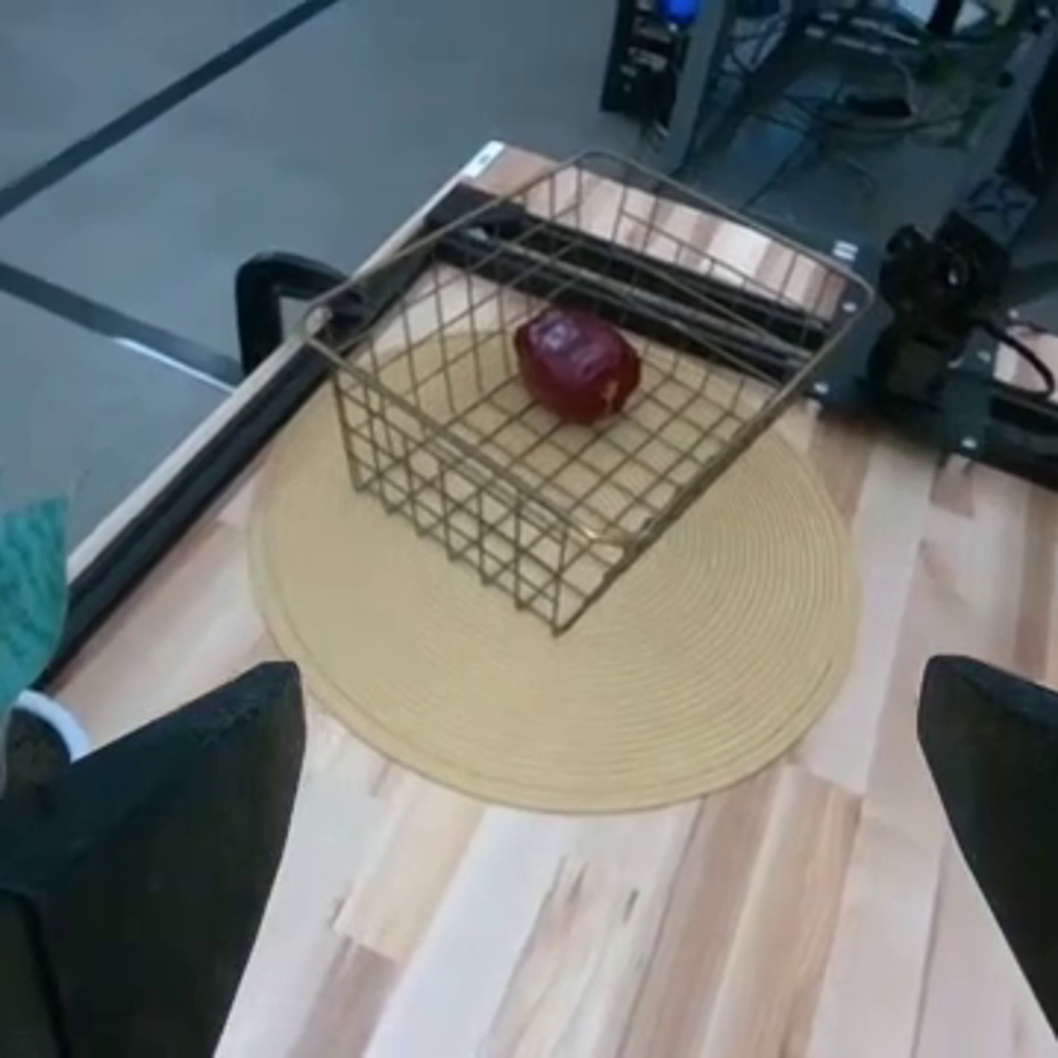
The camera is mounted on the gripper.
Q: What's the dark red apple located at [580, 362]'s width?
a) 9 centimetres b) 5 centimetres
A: a
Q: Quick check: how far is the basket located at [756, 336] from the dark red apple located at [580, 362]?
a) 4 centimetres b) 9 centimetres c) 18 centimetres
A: c
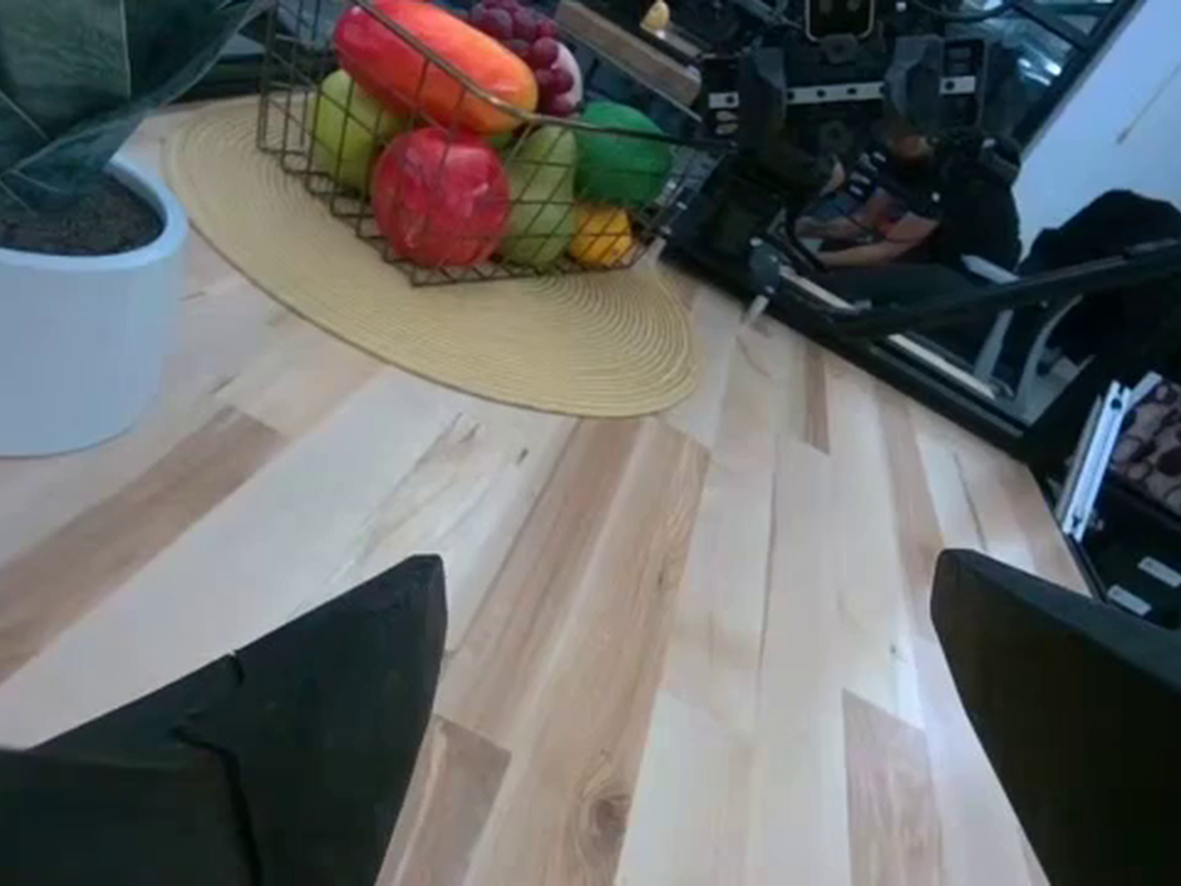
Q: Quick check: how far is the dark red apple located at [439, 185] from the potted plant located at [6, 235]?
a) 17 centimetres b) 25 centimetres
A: b
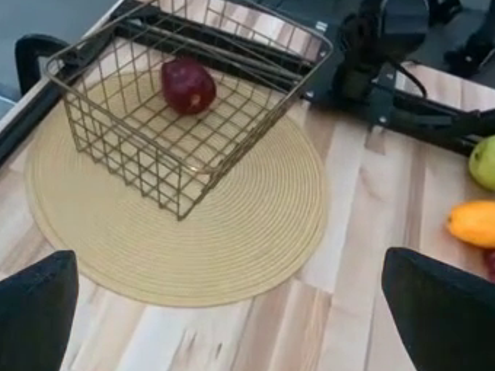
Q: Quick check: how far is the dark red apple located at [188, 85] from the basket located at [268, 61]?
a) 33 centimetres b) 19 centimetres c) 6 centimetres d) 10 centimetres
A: b
